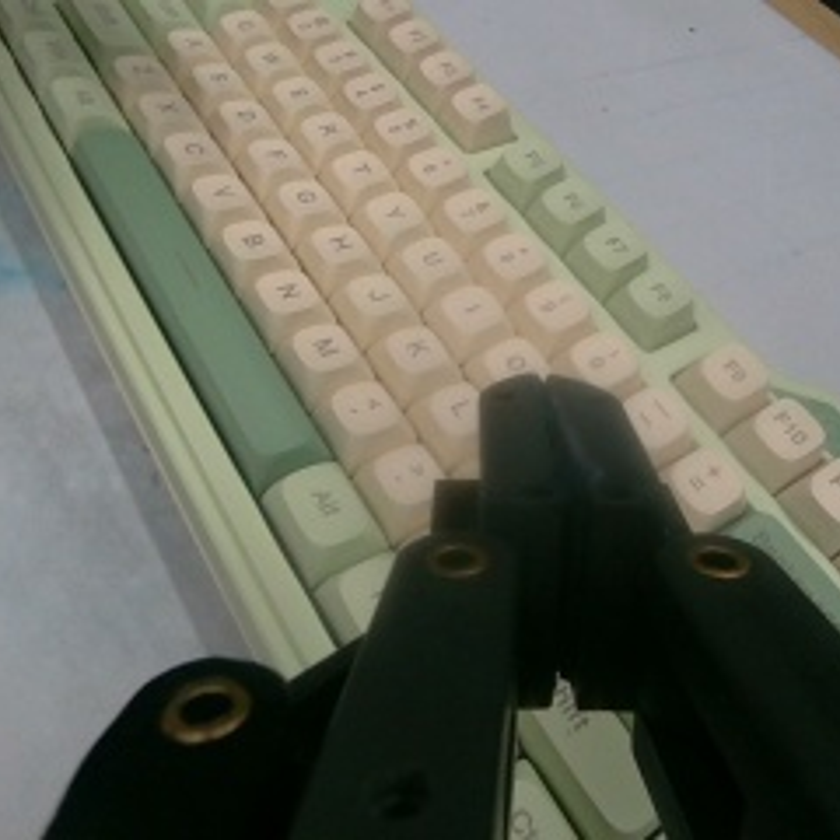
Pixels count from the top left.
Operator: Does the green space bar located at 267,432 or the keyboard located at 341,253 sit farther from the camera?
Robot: The keyboard
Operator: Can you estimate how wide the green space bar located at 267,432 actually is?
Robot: 1.7 centimeters
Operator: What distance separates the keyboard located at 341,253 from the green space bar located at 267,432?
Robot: 5.5 centimeters
